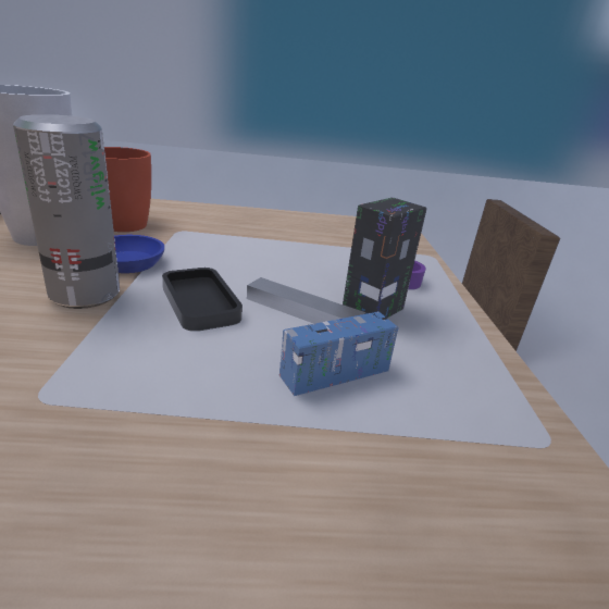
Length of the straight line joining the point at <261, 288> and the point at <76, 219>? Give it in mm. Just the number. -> 146
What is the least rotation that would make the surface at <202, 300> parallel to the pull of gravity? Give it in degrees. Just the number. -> 90
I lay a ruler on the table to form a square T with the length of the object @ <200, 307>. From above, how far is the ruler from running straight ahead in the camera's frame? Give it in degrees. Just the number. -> 63
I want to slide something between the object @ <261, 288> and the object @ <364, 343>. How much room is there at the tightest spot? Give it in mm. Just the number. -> 24
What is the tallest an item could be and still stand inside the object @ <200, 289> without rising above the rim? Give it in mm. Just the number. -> 8
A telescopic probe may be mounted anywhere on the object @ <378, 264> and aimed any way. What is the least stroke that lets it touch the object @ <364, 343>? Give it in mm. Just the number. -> 41
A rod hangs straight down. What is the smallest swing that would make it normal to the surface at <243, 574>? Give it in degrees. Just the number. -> 0
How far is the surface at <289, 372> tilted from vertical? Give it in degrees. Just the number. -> 0
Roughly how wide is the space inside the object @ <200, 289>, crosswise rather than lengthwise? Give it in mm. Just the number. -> 40
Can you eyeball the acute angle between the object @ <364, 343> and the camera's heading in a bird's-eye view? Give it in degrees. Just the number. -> 59
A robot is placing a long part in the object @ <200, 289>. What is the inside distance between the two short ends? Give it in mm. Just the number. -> 78
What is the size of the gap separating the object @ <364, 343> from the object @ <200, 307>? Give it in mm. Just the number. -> 71
